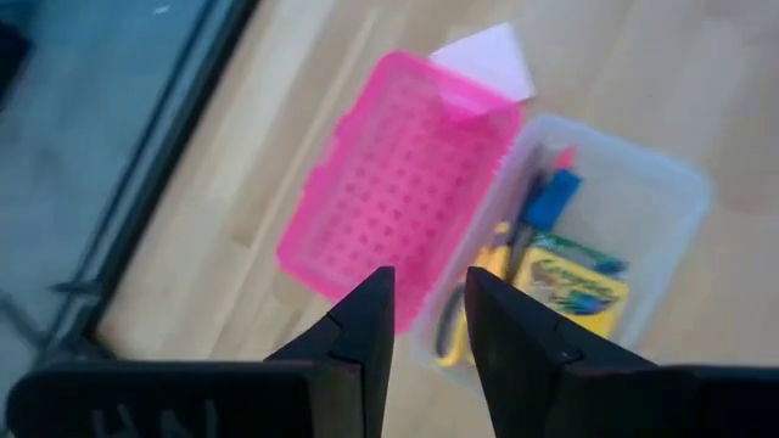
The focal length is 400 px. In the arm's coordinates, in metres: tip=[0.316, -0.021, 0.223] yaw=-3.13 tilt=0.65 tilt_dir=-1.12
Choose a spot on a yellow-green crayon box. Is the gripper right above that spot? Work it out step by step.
Yellow-green crayon box: pixel (572, 274)
Spot straight below the gripper: (493, 307)
Gap right in the picture ≈ 0.058 m
Gap up in the picture ≈ 0.021 m
Picture right, in the arm's axes = (cos(yaw), sin(yaw)) = (cos(-3.13), sin(-3.13)) = (-1.000, -0.012)
Picture up, in the arm's axes = (-sin(yaw), cos(yaw)) = (0.012, -1.000)
Move = gap right × picture right + gap up × picture up = 0.058 × (-1.000, -0.012) + 0.021 × (0.012, -1.000) = (-0.058, -0.022) m
Target = tip + move = (0.316, -0.021) + (-0.058, -0.022) = (0.258, -0.043) m
Distance to move = √((-0.058)² + (-0.022)²) = 0.062 m
Lined up (within 0.02 m)? 0.062 ≥ 0.02, so no
